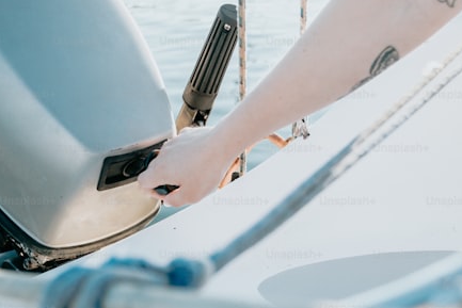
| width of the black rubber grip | 3.3 centimetres |
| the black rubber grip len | 14.5 centimetres |
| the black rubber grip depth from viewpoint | 99.8 centimetres |
